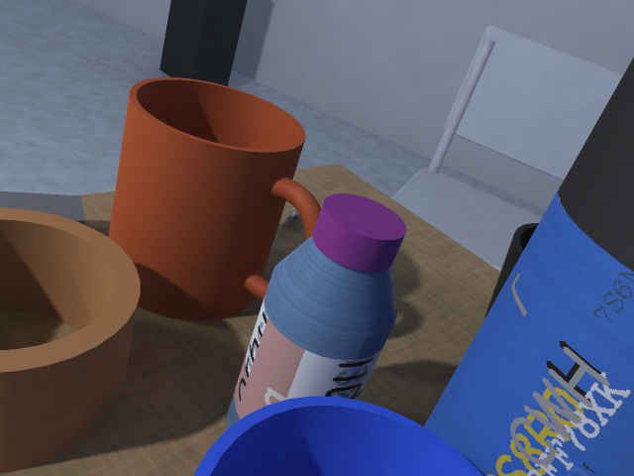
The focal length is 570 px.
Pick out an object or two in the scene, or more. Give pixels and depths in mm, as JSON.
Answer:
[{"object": "mug", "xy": [204, 194], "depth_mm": 252}]

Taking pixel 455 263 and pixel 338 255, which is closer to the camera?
pixel 338 255

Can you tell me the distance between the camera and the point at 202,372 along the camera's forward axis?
261mm

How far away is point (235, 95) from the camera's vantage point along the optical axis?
313 mm

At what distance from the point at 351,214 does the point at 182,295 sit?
0.121 m

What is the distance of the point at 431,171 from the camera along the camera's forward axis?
1.557 metres

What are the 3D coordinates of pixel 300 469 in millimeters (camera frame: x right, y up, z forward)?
(-4, -60, 148)

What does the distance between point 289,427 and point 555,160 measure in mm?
1448

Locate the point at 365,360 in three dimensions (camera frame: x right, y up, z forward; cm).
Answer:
(1.7, -4.3, 20.2)

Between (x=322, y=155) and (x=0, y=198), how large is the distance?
245.9cm

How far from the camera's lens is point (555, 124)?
140.5 centimetres

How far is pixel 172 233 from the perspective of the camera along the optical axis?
262 mm

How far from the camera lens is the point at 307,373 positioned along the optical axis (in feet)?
0.656

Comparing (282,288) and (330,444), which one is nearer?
(330,444)

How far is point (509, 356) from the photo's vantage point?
138 millimetres

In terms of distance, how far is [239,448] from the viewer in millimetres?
128

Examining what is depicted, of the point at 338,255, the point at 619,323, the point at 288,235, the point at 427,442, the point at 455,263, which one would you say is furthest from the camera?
the point at 455,263

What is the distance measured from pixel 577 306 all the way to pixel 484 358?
0.111 ft
